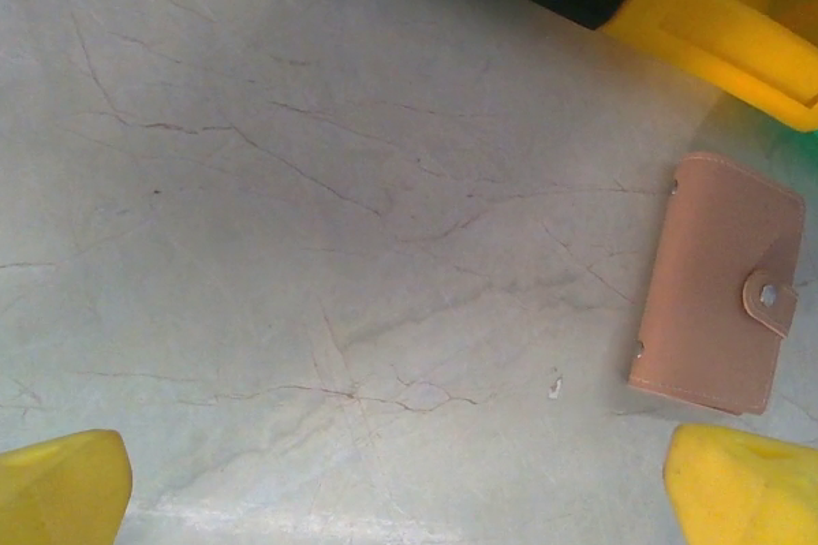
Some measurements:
1. Is the card holder at <721, 295> beyond where the jaws end up after a 20 centimeters advance along their pointing direction? Yes or no?
No.
2. In which direction and by how much should the end effector translate sideways to align with the card holder at <721, 295>?
Right by 14.1 centimeters.
